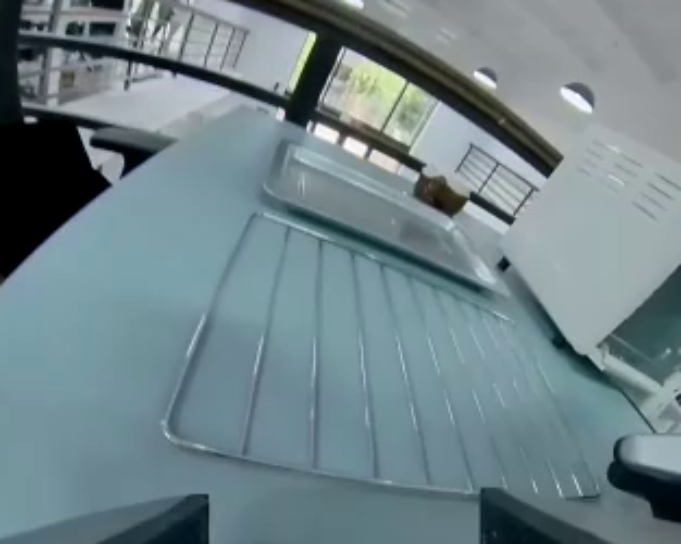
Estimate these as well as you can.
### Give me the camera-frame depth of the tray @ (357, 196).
The distance between the lens and the tray @ (357, 196) is 44.2 centimetres.

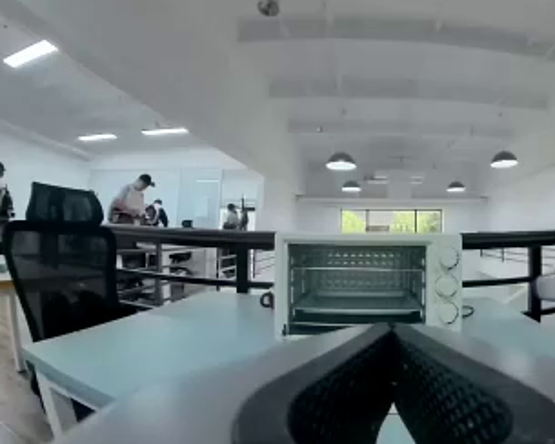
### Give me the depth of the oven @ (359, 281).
The distance between the lens and the oven @ (359, 281) is 81.9 centimetres.

